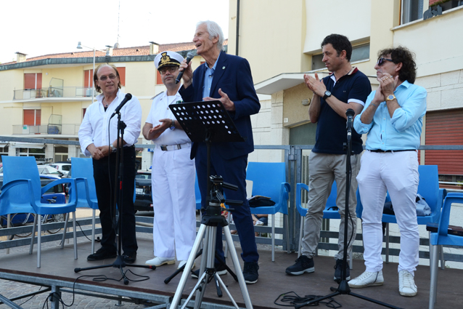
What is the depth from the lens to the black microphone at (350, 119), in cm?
288.5
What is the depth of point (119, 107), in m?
3.555
